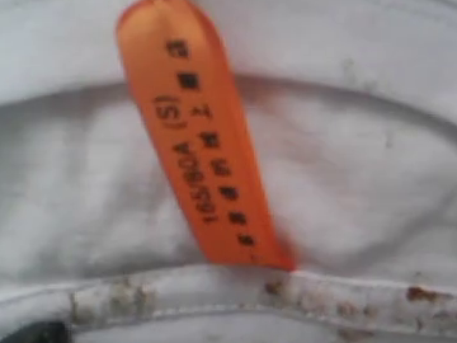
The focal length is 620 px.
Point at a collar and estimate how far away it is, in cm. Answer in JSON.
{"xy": [329, 319], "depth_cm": 11.5}
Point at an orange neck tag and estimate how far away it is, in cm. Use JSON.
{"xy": [196, 127], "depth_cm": 9.5}
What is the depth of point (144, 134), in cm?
10.8
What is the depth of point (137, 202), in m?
0.112
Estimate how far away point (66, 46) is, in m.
0.103
